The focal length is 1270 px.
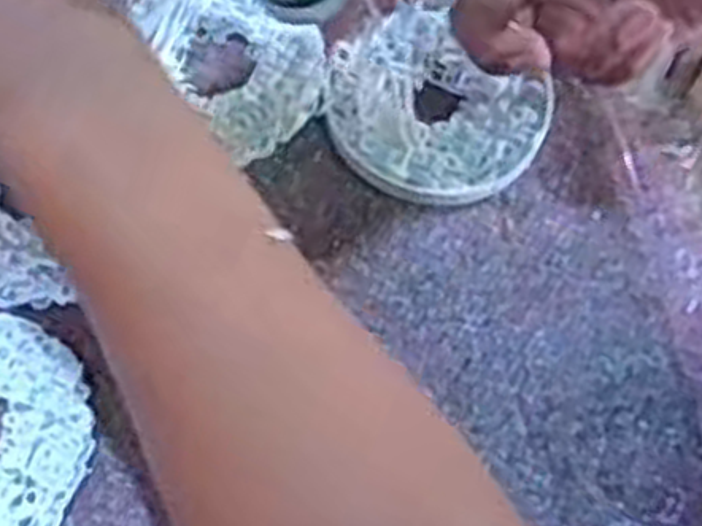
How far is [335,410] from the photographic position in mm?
346

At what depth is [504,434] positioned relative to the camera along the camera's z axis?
45.1 centimetres

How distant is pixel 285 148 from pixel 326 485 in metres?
0.173

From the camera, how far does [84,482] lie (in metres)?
0.429

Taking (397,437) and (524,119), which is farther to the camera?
(524,119)

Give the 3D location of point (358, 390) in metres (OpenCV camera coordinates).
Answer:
(0.002, 0.035, 0.354)

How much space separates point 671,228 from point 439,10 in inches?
4.94

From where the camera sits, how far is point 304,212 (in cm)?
47.4

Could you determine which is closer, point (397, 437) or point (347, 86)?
point (397, 437)

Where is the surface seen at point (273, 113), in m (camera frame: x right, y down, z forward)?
(-0.029, -0.056, 0.480)

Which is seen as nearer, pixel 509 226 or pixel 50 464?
pixel 50 464

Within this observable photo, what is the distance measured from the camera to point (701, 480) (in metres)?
0.441

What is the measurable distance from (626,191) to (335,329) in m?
0.172

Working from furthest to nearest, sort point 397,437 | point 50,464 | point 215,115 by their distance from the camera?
point 215,115 > point 50,464 > point 397,437

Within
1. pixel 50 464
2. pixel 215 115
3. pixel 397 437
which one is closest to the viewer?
pixel 397 437

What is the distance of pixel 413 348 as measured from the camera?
460mm

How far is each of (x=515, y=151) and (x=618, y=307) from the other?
0.070 metres

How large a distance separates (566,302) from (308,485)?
6.60 inches

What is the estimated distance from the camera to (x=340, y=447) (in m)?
0.341

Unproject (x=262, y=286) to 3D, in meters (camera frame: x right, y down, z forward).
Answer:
(-0.025, 0.007, 0.357)

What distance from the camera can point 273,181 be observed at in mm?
475

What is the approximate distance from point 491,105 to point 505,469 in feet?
0.459

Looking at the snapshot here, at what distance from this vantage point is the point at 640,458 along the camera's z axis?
1.464 ft
